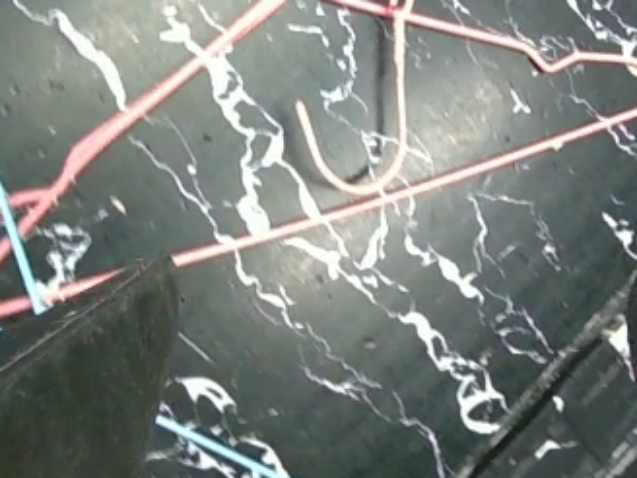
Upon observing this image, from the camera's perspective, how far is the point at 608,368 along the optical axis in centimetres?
45.5

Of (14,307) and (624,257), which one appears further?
(624,257)

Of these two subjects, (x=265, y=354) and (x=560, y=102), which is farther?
(x=560, y=102)

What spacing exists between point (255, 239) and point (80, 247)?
0.080m

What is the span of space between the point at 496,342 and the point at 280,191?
15.1 cm

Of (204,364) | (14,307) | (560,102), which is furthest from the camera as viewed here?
(560,102)

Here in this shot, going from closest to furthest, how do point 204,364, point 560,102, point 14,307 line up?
point 14,307 → point 204,364 → point 560,102

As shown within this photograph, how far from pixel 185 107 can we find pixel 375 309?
142 millimetres

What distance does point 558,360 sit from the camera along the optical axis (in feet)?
1.449

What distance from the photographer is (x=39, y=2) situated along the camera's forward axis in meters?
0.348

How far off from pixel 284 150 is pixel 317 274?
66 millimetres

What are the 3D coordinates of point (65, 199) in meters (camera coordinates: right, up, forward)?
(-0.114, 0.019, 0.360)

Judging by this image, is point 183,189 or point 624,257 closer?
point 183,189

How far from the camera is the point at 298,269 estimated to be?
0.393 meters

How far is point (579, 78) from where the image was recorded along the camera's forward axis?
0.424m

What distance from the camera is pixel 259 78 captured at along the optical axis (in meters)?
0.377

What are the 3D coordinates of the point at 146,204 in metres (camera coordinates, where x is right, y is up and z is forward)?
(-0.080, 0.017, 0.370)

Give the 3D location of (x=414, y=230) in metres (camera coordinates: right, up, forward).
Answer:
(0.052, 0.005, 0.408)

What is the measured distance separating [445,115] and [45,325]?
1.048 feet

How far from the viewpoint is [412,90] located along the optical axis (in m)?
0.399

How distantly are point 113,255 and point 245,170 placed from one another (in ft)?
0.240

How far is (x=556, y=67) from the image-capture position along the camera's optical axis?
0.417 meters

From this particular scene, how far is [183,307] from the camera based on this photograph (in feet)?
1.247
